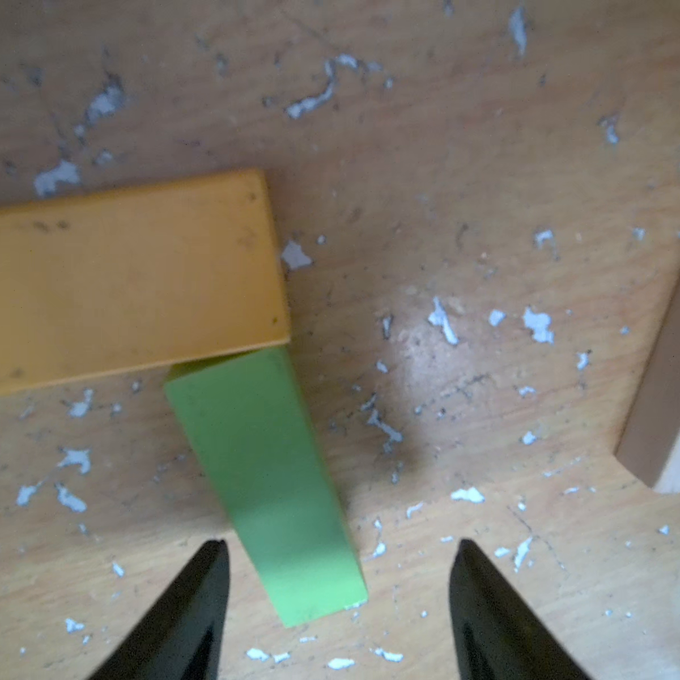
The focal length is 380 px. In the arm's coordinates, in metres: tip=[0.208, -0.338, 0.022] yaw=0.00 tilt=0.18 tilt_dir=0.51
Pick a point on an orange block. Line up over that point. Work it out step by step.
Orange block: pixel (86, 282)
Where the gripper would land: (332, 558)
Offset right in the picture ≈ -0.042 m
Offset up in the picture ≈ 0.067 m
Picture right, in the arm's axes = (cos(yaw), sin(yaw)) = (cos(0.00), sin(0.00)) = (1.000, 0.000)
Picture up, in the arm's axes = (-sin(yaw), cos(yaw)) = (0.000, 1.000)
Move = offset right · picture right + offset up · picture up = -0.042 · (1.000, 0.000) + 0.067 · (0.000, 1.000) = (-0.042, 0.067) m
Goal = tip + move = (0.208, -0.338) + (-0.042, 0.067) = (0.166, -0.271) m
Distance to move = √((-0.042)² + 0.067²) = 0.079 m
Lined up before moving (within 0.02 m)? 0.079 ≥ 0.02, so no
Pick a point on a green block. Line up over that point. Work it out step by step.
Green block: pixel (270, 482)
Where the gripper would land: (332, 558)
Offset right in the picture ≈ -0.014 m
Offset up in the picture ≈ 0.024 m
Picture right, in the arm's axes = (cos(yaw), sin(yaw)) = (cos(0.00), sin(0.00)) = (1.000, 0.000)
Picture up, in the arm's axes = (-sin(yaw), cos(yaw)) = (0.000, 1.000)
Move = offset right · picture right + offset up · picture up = -0.014 · (1.000, 0.000) + 0.024 · (0.000, 1.000) = (-0.014, 0.024) m
Goal = tip + move = (0.208, -0.338) + (-0.014, 0.024) = (0.194, -0.314) m
Distance to move = √((-0.014)² + 0.024²) = 0.028 m
Lined up before moving (within 0.02 m)? 0.028 ≥ 0.02, so no
